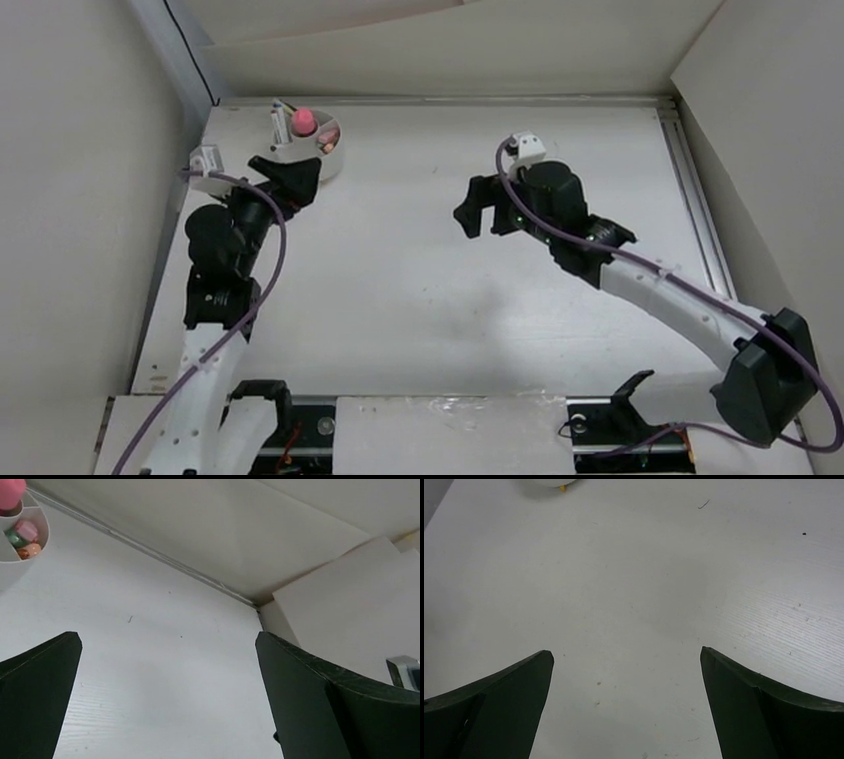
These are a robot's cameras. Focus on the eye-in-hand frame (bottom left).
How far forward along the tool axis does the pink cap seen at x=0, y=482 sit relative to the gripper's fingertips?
8.2 in
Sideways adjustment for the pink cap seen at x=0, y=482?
Left by 7.0 in
